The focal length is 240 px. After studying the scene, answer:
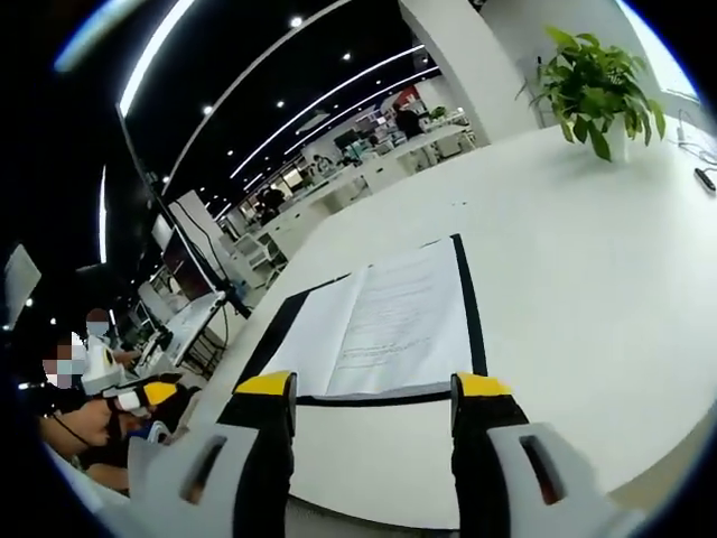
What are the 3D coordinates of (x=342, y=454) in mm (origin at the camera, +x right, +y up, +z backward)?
(-29, -198, -205)

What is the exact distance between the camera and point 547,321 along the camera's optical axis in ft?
0.661

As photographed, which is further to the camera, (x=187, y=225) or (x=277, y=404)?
(x=187, y=225)

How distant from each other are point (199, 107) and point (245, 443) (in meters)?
3.601

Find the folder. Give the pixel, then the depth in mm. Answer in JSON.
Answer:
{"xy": [471, 304], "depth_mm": 288}

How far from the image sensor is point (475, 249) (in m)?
0.373

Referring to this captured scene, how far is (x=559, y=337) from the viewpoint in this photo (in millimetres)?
178

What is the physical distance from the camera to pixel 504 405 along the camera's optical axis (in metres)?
0.071

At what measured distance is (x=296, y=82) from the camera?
3.114m

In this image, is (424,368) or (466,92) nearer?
(424,368)

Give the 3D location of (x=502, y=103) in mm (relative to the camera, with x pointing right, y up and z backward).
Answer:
(1481, 1891, -1785)

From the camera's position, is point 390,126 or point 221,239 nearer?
point 221,239

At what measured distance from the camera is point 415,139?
10.561ft

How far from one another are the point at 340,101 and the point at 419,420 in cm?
703.0

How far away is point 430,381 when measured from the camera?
8.54 inches

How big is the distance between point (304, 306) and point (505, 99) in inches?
113.35

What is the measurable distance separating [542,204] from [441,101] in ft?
23.288

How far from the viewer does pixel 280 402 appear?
80mm
